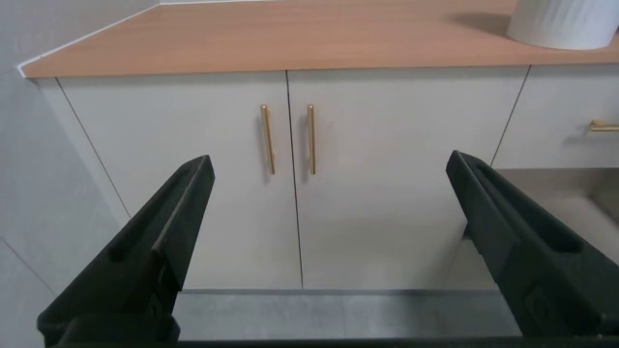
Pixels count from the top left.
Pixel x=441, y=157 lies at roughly 64 centimeters from the camera.
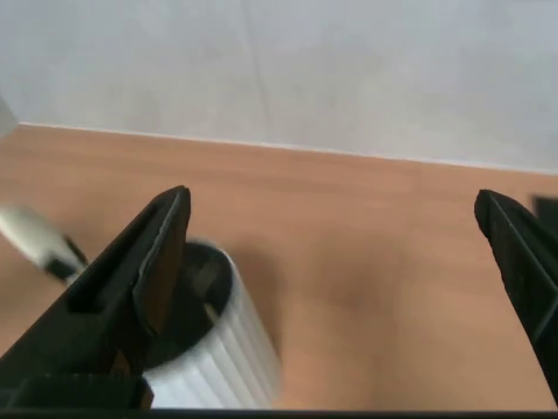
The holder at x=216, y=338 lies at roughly 30 centimeters from the camera.
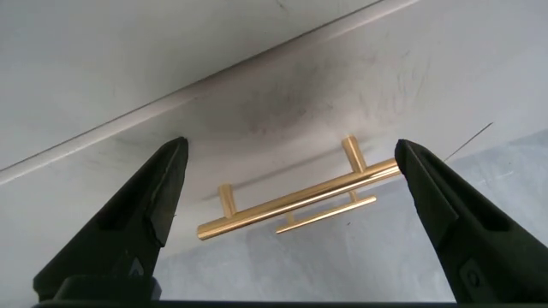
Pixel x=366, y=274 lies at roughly 58 centimeters from the camera.
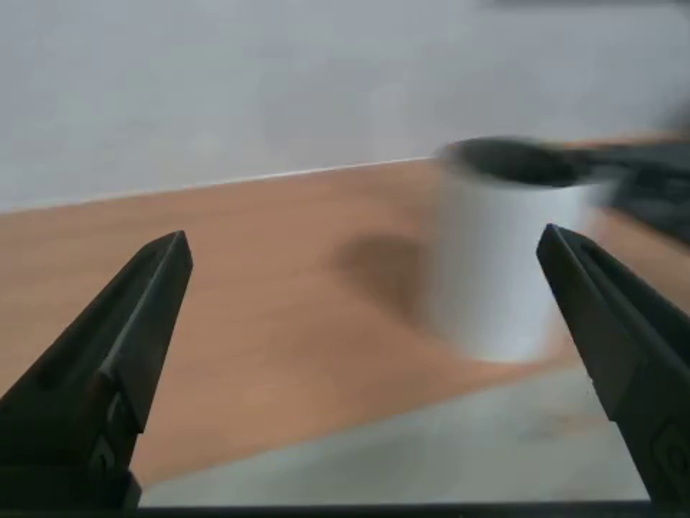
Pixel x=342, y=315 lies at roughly 56 centimeters from the camera.
